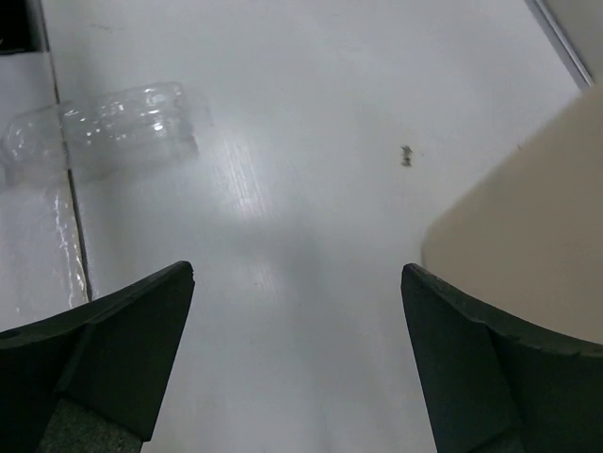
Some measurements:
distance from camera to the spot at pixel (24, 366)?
6.3 cm

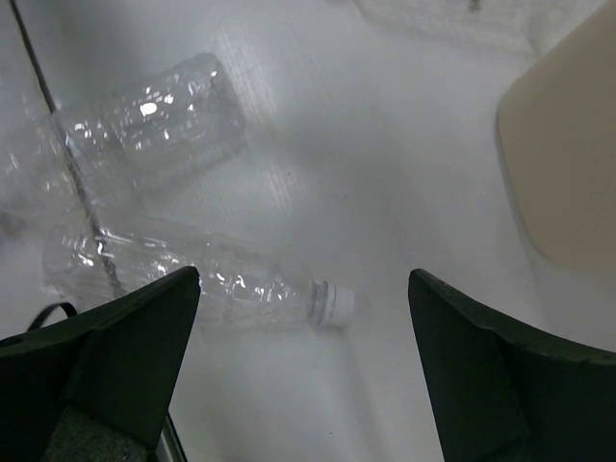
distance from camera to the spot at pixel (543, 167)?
28.7 cm

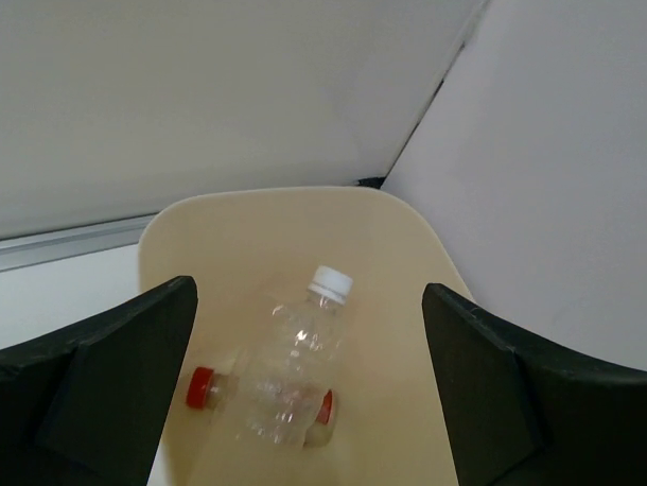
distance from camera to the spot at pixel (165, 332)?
12.4 cm

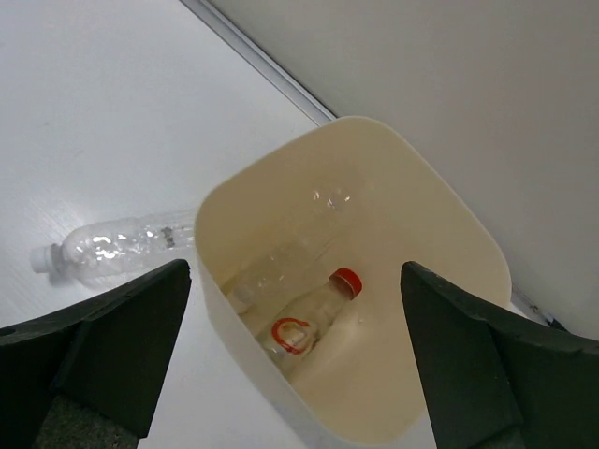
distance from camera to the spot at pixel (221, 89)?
60.9 cm

